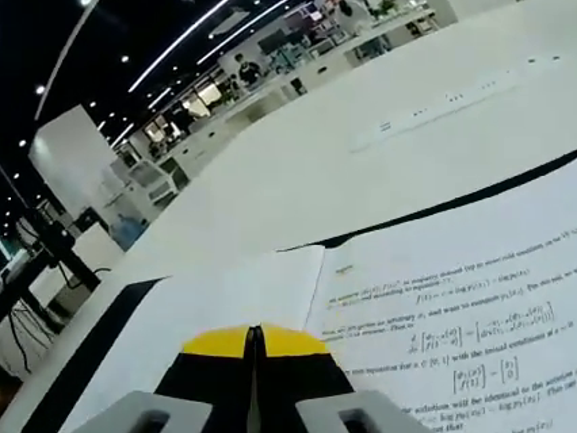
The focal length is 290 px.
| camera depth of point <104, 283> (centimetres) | 42.8 |
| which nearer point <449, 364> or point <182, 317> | point <449, 364> |
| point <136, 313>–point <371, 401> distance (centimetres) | 27.8 |
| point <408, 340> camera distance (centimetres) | 10.0 |
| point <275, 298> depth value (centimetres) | 17.0 |
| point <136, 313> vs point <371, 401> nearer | point <371, 401> |
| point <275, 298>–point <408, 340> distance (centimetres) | 8.9 |
